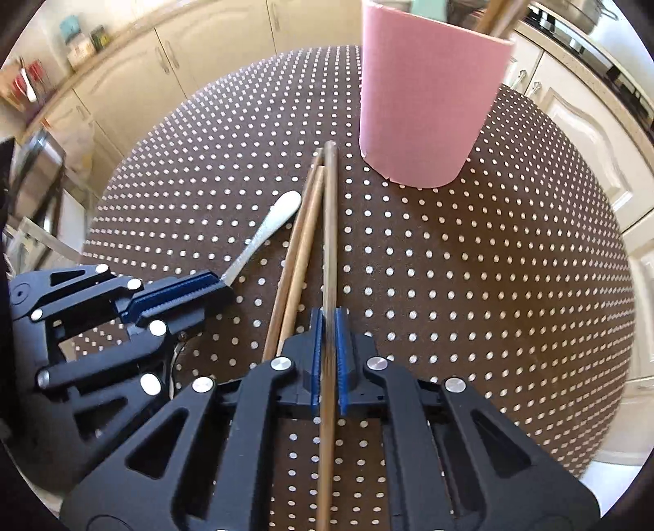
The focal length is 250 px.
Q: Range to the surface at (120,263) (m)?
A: about 0.156 m
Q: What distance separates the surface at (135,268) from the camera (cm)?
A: about 15.4 cm
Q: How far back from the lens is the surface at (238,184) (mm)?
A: about 175 mm
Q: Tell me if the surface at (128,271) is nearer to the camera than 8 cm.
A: no
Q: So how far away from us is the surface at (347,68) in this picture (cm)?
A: about 23.6 cm
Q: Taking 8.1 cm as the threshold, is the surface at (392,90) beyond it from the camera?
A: yes
